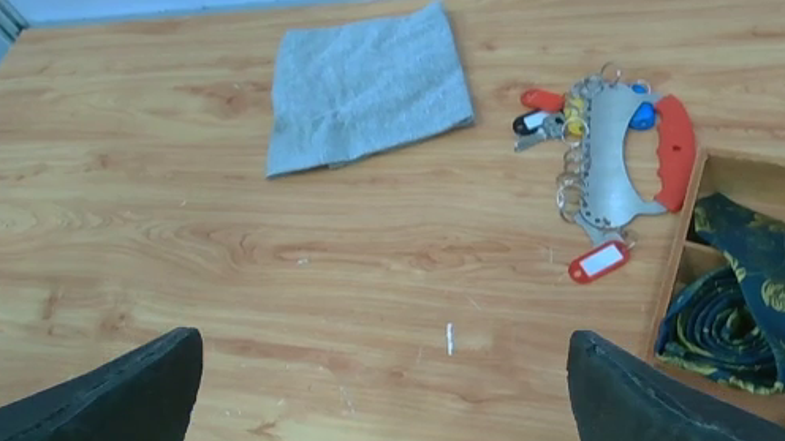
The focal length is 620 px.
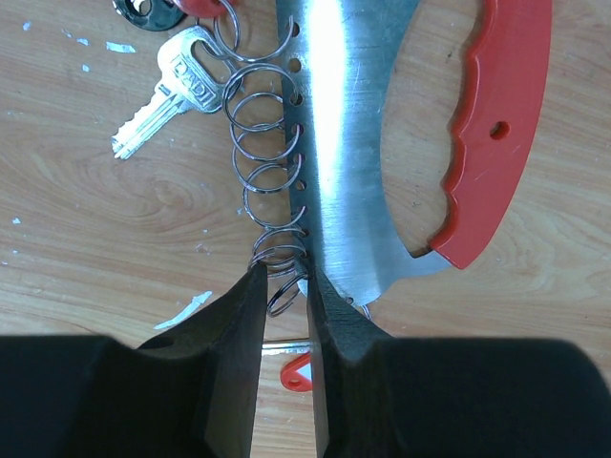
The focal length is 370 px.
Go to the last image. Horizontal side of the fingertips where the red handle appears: right
